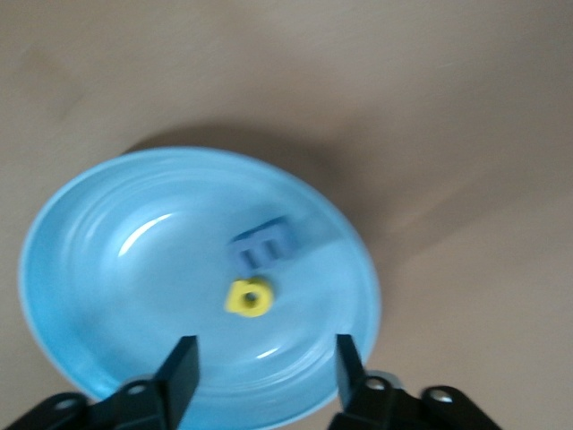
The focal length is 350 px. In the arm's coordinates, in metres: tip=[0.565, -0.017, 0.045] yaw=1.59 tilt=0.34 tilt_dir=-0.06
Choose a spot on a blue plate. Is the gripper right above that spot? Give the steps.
Blue plate: pixel (128, 268)
Going straight down, the gripper lands at: (273, 294)
Error right in the image ≈ -0.086 m
Error up in the image ≈ 0.016 m
Image right, in the arm's axes = (cos(yaw), sin(yaw)) = (cos(1.59), sin(1.59)) = (-0.019, 1.000)
Image up, in the arm's axes = (-sin(yaw), cos(yaw)) = (-1.000, -0.019)
Move = error right · image right + error up · image up = -0.086 · (-0.019, 1.000) + 0.016 · (-1.000, -0.019) = (-0.014, -0.086) m
Target = tip + move = (0.565, -0.017) + (-0.014, -0.086) = (0.551, -0.103) m
Distance to move = √((-0.014)² + (-0.086)²) = 0.087 m
Lined up (within 0.02 m)? 0.087 ≥ 0.02, so no
